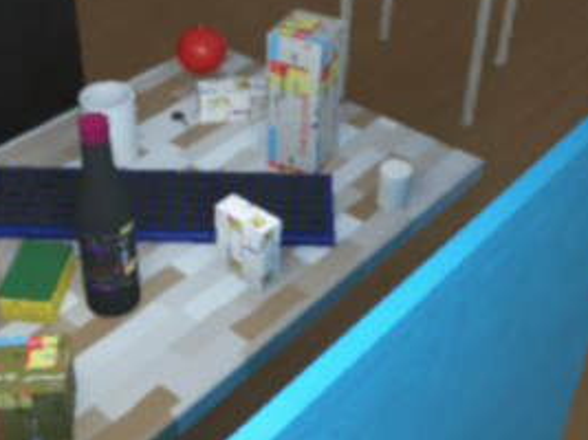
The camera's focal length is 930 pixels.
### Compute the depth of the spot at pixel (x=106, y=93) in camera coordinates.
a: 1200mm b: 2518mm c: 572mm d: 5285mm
a

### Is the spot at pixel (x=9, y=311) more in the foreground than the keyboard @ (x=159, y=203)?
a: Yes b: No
a

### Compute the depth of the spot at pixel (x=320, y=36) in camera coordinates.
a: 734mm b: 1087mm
b

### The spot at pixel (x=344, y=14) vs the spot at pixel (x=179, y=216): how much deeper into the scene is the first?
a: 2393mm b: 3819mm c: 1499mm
c

